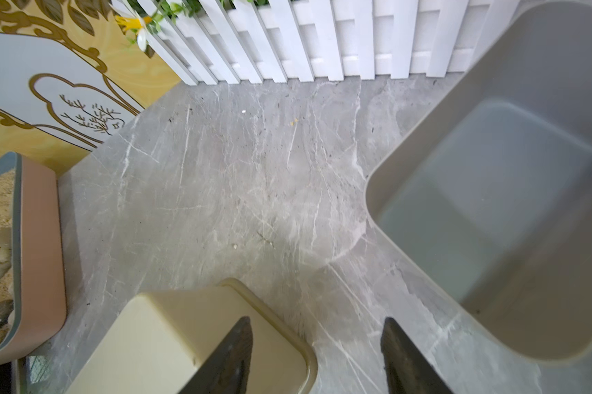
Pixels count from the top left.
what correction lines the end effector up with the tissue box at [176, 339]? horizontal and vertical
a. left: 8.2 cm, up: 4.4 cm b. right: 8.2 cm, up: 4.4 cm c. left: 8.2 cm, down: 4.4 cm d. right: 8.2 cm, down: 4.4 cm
c
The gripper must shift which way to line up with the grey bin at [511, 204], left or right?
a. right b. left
a
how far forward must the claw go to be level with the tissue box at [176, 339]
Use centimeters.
2.4 cm.
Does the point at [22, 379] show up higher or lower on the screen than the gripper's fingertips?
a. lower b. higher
a
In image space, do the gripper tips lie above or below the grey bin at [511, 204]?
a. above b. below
b
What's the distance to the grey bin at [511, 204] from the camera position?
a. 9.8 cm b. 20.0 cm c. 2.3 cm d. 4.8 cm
b
